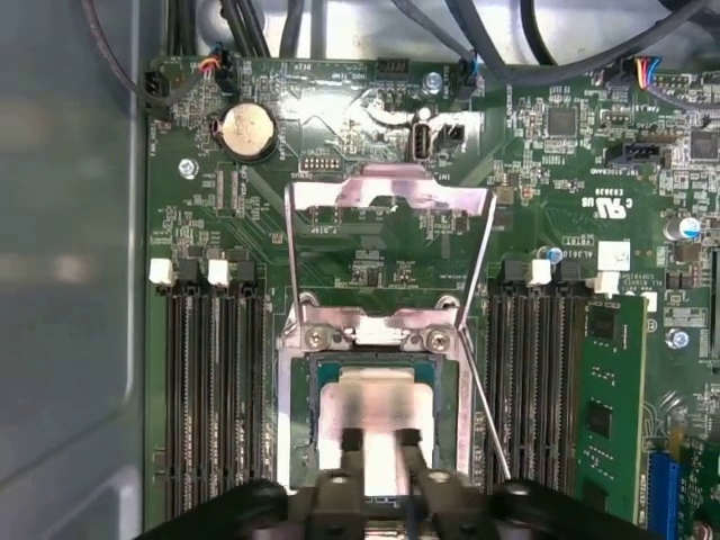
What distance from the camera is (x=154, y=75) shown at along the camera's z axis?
0.163m

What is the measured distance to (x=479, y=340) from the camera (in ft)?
0.572

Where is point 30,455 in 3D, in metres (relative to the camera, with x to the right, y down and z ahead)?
(-0.086, 0.047, 0.116)

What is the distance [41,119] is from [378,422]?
139mm

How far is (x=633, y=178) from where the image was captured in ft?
0.578

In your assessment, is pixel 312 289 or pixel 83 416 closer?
pixel 83 416

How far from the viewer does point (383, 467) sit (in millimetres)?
157

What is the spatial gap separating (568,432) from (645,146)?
0.112m

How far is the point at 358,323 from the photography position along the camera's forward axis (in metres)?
0.162

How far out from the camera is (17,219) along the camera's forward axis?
109 millimetres

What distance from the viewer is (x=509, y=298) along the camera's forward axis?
17.2 cm

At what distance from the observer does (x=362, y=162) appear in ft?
0.571

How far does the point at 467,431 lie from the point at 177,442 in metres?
0.113

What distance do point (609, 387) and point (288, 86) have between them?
0.531 feet

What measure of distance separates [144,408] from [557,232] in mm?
176

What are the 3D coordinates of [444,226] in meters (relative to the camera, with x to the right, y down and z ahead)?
(0.034, -0.019, 0.175)

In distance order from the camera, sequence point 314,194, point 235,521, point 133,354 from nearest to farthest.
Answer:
1. point 235,521
2. point 314,194
3. point 133,354

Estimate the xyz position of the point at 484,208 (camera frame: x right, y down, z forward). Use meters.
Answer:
(0.037, -0.019, 0.131)

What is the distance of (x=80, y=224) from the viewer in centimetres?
13.6

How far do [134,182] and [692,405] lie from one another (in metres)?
0.236

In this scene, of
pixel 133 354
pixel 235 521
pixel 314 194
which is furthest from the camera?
pixel 133 354
